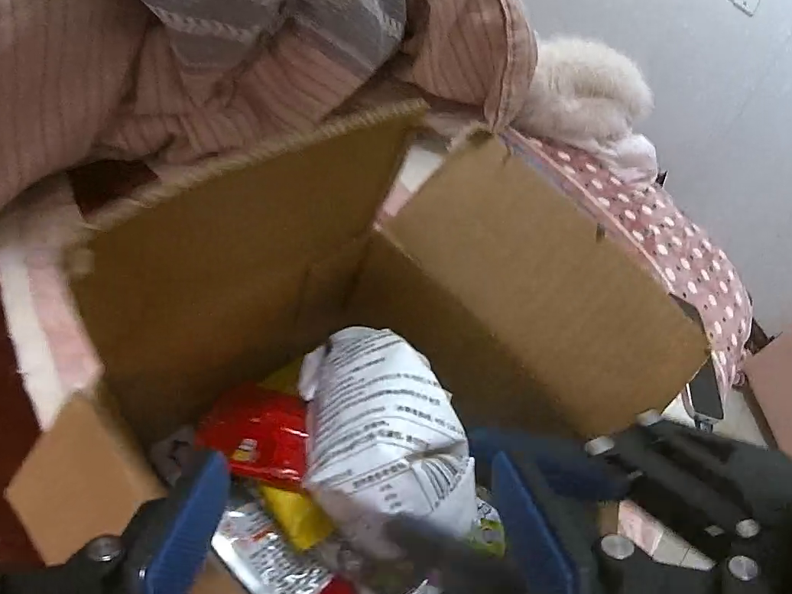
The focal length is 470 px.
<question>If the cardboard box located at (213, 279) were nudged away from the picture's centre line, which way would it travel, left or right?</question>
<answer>Left</answer>
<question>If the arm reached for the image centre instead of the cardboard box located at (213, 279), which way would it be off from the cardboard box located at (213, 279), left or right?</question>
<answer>Right</answer>
